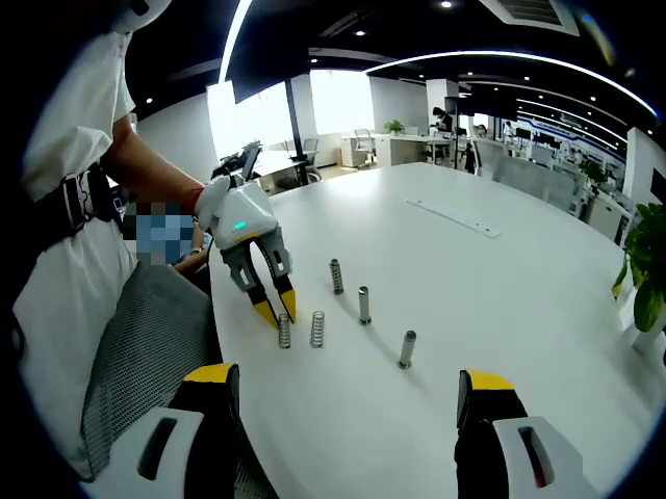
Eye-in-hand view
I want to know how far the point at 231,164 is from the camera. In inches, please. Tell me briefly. From the viewpoint of this photo, the point at 231,164 is 91.2 inches away.
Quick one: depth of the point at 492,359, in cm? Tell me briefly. Seen from the camera, the point at 492,359 lies at a depth of 21.0 centimeters.
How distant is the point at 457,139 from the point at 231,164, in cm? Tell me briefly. The distance of the point at 231,164 from the point at 457,139 is about 357.9 centimeters.
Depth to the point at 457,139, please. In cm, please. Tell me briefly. The point at 457,139 sits 300.3 centimeters from the camera.
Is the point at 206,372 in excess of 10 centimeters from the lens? no
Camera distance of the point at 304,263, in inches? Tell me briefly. The point at 304,263 lies at roughly 16.4 inches from the camera.
